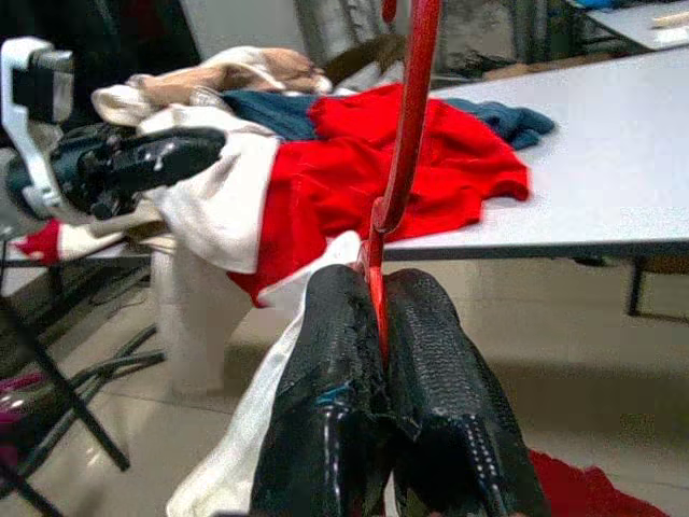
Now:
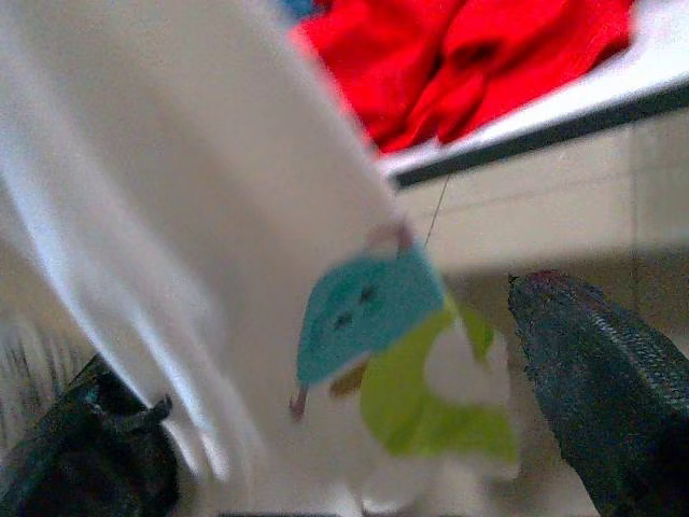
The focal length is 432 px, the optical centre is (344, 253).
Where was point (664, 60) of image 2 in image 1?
[494, 233]
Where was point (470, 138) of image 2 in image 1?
[401, 244]
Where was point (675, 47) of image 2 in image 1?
[499, 229]
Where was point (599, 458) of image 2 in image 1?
on the gripper
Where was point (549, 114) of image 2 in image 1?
[442, 243]
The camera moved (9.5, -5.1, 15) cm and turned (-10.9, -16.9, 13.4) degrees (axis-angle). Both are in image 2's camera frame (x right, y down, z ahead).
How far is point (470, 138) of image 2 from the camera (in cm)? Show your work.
In image 1: (401, 244)
Lens distortion: small
Corrected for the turn = (401, 244) rotated by (10.9, 16.9, -13.4) degrees = (528, 125)
Shift in x = 528 - 470 = 58 px
Pixels from centre = 528 - 344 = 184 px
Depth = (focal length * move right - pixels from centre * move ahead) / shift = (432 * 9.5 - 184 * 15) / 58 = (4104 - 2760) / 58 = 1344 / 58 = 23.2 cm
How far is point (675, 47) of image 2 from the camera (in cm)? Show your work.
In image 1: (499, 229)
Lens distortion: small
Corrected for the turn = (499, 229) rotated by (10.9, 16.9, -13.4) degrees = (652, 72)
Shift in y = 72 - 47 = 25 px
Pixels from centre = 72 - 253 = -181 px
Depth = (focal length * move down - pixels from centre * move ahead) / shift = (432 * (-5.1) - (-181) * 15) / 25 = (-2203.2 - (-2715)) / 25 = 511.8 / 25 = 20.5 cm
